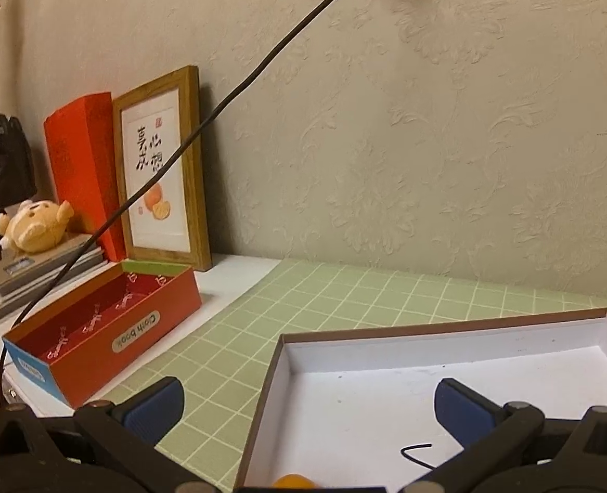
1. What is the depth value of the spot at pixel (497, 446), in cm? No need to be exact.
7
2. Is it more than 100 cm from the camera to the spot at pixel (436, 86)? (yes/no)
No.
3. From the camera's point of view, which is nearer: the spot at pixel (573, 99) or the spot at pixel (41, 55)?
spot at pixel (573, 99)
4. Work out which of the spot at pixel (196, 177) and the spot at pixel (70, 398) is closer to the camera.
spot at pixel (70, 398)
5. depth from camera for the spot at pixel (495, 106)
(Unit: cm) No need to be exact.
40
6. Can you measure the spot at pixel (495, 106) to the spot at pixel (196, 177), in cm? No need to be exact.
45
